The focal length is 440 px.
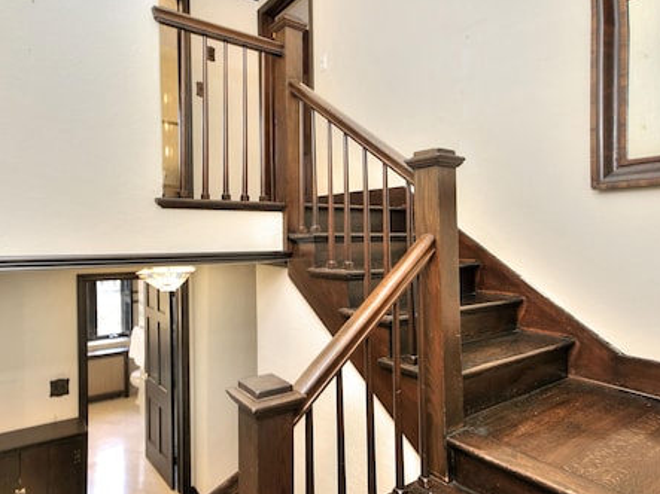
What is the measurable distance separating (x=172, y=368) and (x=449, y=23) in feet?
12.0

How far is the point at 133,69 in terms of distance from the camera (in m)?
1.94

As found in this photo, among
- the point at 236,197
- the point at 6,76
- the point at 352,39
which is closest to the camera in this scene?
the point at 6,76

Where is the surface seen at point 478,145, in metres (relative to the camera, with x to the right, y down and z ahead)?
(0.80, -0.55, 2.47)

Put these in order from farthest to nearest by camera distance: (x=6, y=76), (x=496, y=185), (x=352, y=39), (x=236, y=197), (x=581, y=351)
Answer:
(x=236, y=197), (x=352, y=39), (x=496, y=185), (x=581, y=351), (x=6, y=76)

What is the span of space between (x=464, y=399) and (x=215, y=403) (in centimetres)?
291

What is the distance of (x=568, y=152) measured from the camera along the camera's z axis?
6.94 feet

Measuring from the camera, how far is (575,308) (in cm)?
208

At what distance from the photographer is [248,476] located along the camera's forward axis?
3.17 ft

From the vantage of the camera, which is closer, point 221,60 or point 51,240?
point 51,240

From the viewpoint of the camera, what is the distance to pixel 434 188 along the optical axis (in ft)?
4.67

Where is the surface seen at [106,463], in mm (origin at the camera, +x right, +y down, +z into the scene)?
(-2513, 2435, 4584)

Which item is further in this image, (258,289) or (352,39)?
(352,39)

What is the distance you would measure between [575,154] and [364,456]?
5.36 ft

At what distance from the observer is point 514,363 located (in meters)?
1.71

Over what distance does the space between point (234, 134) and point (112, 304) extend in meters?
4.92

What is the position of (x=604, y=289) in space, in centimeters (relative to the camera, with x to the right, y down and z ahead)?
(119, 19, 199)

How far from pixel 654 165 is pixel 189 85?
308 centimetres

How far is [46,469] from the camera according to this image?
3.17 metres

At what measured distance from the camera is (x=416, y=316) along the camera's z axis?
5.29ft

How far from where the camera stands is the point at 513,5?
91.2 inches

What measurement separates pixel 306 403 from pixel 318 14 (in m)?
3.48

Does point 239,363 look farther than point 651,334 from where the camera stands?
Yes
